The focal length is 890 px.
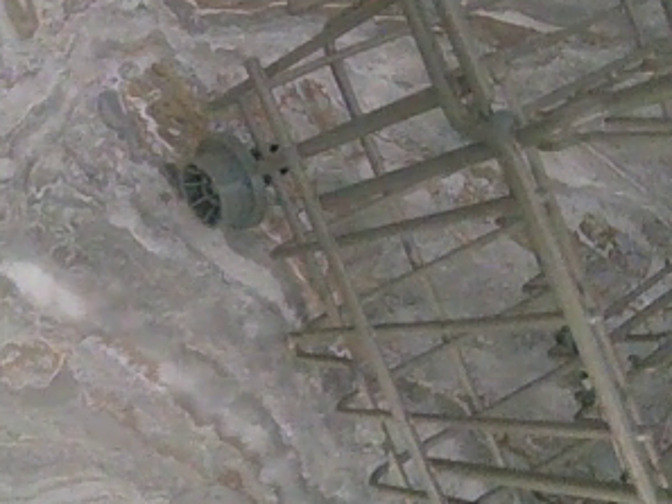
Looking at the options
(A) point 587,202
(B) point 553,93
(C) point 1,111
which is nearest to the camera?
(C) point 1,111

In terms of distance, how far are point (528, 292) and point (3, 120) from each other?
0.244 meters

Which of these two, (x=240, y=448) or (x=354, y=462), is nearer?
(x=240, y=448)

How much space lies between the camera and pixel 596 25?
466 mm

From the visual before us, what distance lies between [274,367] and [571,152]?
0.194 metres

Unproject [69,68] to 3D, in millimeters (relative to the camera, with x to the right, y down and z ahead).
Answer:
(-97, -67, 314)

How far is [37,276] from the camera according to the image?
0.978 ft

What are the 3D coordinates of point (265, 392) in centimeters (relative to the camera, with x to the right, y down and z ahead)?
(-2.7, 5.3, 34.0)

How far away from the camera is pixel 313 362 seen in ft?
1.146

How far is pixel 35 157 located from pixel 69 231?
2.9cm

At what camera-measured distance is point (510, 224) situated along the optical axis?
0.415 m

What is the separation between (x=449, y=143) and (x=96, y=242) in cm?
17.0

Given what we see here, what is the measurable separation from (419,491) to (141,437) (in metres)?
0.115

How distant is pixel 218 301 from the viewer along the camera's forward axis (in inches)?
13.15

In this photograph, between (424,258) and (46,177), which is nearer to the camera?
(46,177)

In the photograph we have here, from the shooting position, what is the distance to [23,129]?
0.302m

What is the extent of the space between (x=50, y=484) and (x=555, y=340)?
0.782 ft

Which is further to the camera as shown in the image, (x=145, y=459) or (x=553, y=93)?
(x=553, y=93)

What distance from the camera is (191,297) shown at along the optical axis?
12.93 inches

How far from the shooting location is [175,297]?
0.325m

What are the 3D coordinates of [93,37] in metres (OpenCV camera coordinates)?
(-0.090, -0.080, 0.320)

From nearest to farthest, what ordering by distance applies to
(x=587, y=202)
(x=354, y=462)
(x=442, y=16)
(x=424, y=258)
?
(x=442, y=16) → (x=354, y=462) → (x=424, y=258) → (x=587, y=202)

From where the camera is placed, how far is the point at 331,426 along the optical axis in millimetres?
354
